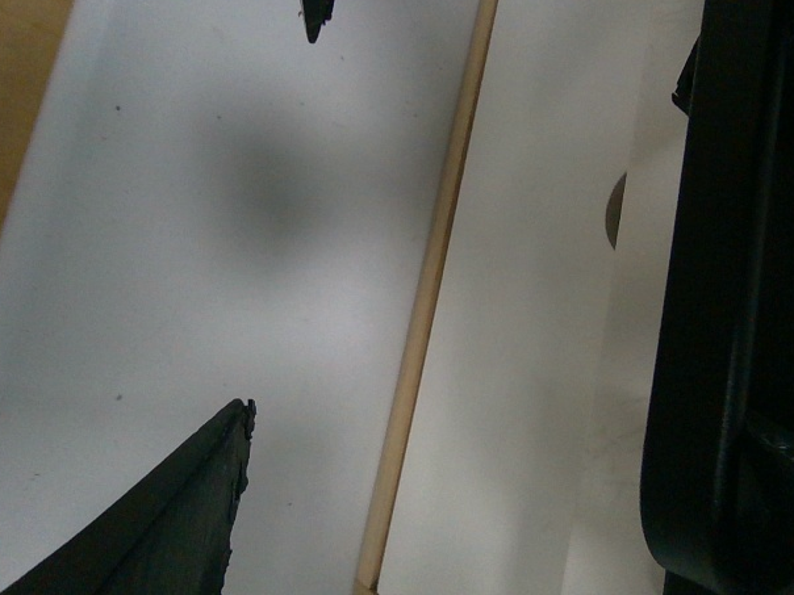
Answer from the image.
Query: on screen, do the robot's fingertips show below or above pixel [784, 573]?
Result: Above.
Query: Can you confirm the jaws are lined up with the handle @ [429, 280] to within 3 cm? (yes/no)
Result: No.
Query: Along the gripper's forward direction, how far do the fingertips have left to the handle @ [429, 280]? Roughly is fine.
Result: 15 cm.
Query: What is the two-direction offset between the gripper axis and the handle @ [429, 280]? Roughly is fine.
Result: Right by 1 cm, then down by 6 cm.
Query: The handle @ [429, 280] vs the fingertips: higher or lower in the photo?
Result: Higher.
